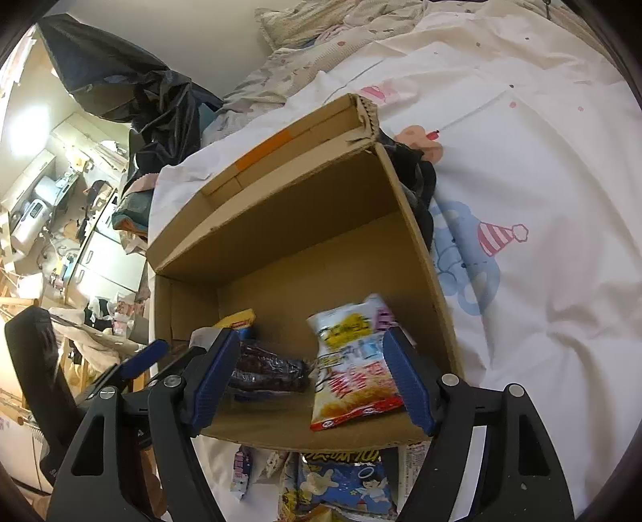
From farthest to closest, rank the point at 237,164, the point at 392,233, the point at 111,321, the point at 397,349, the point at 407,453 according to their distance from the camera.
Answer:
the point at 111,321
the point at 237,164
the point at 392,233
the point at 407,453
the point at 397,349

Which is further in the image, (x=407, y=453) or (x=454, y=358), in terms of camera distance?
(x=407, y=453)

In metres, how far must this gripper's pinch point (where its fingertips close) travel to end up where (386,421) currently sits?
0.08

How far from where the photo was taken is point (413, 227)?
12.5 centimetres

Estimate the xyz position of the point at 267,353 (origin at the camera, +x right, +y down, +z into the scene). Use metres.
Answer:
(-0.044, 0.086, 0.236)

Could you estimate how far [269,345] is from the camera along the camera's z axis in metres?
0.27

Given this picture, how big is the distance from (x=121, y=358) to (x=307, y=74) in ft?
5.87

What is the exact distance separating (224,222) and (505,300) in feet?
0.82

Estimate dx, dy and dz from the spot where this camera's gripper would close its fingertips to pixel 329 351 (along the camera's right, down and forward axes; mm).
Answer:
(13, 26, 46)

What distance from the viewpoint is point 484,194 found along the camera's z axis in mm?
197

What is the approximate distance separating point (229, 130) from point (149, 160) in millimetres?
299

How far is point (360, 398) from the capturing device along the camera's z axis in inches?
6.15

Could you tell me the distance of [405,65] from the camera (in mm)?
366

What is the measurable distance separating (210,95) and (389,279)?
1487 millimetres

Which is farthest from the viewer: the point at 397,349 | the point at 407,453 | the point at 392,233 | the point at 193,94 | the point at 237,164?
the point at 193,94

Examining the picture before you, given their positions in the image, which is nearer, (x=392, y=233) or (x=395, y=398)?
(x=395, y=398)

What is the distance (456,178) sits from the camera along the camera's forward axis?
0.23 meters

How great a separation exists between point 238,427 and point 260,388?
1.95 inches

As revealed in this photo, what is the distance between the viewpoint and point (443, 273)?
210mm

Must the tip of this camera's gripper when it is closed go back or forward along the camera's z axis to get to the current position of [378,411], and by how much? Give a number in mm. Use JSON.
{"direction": "forward", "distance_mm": 21}

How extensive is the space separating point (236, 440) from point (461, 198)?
30.4cm

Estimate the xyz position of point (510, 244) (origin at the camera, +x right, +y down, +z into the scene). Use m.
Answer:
(0.177, -0.020, 0.166)

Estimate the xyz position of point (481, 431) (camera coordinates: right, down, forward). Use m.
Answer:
(0.132, 0.128, 0.125)

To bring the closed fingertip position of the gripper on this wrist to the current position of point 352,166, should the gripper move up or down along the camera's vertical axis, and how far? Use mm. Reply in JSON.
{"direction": "up", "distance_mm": 109}

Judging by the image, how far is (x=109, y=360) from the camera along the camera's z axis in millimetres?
1039

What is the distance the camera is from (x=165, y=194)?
1.751 ft

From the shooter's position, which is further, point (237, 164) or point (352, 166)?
point (237, 164)
